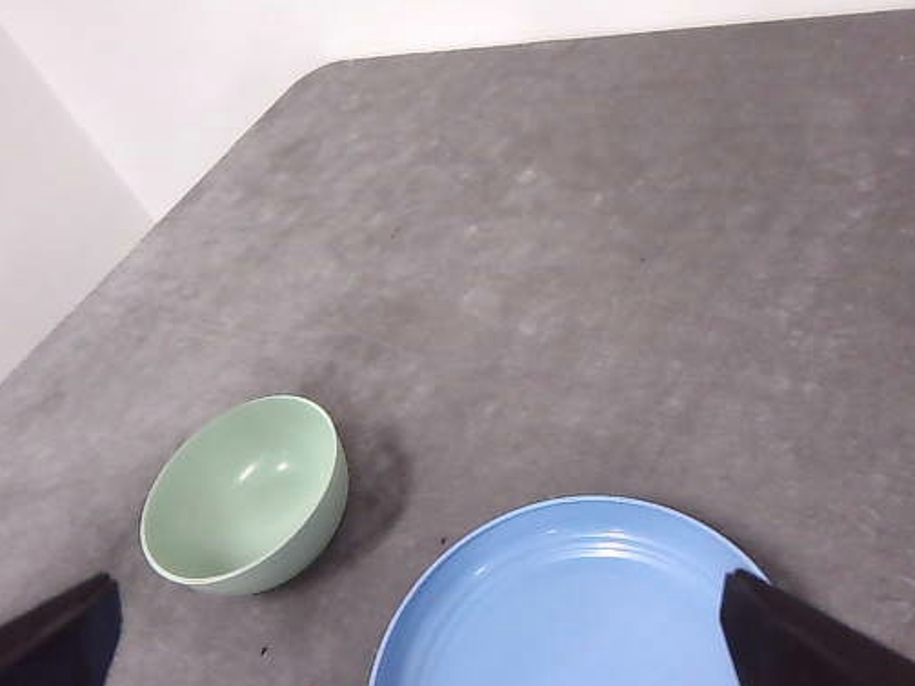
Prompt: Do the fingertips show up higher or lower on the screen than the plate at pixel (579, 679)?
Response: higher

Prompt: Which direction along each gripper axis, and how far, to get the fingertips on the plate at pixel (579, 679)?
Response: right 7.5 cm, down 19.1 cm, forward 21.0 cm

